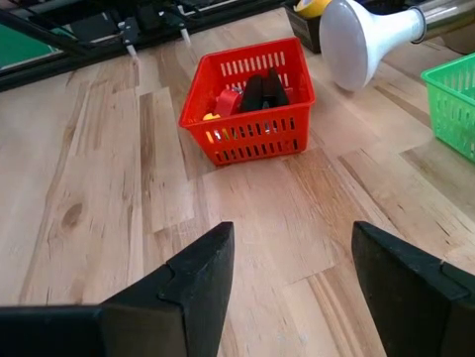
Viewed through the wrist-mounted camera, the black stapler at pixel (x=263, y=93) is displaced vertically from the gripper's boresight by 2.0 centimetres up.
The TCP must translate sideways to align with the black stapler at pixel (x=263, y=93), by 1.4 centimetres left.
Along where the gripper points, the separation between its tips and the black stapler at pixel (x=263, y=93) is 25.3 centimetres.
